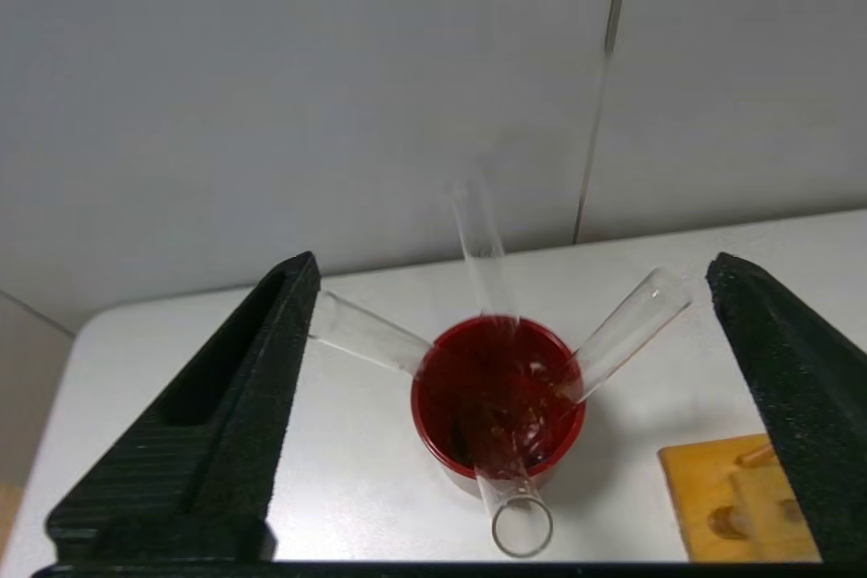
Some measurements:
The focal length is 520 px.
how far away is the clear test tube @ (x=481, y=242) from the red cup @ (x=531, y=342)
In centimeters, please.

14.1 cm

